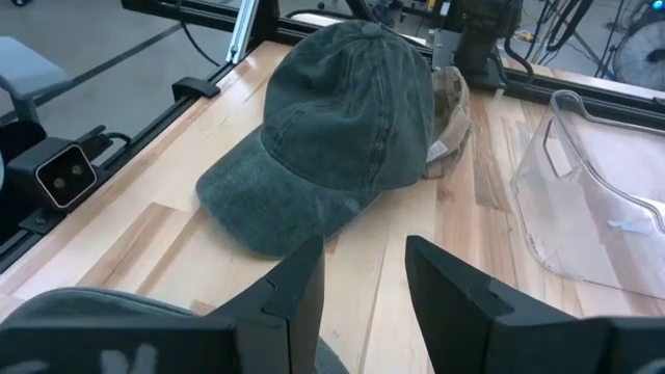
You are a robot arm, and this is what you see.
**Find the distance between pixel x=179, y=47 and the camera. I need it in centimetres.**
229.4cm

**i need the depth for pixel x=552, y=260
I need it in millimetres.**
321mm

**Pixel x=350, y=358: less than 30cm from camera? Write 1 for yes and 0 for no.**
1

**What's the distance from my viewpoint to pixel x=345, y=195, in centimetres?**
29.6cm

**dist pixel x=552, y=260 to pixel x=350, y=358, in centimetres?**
22.1cm

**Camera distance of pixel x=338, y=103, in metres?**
0.289m

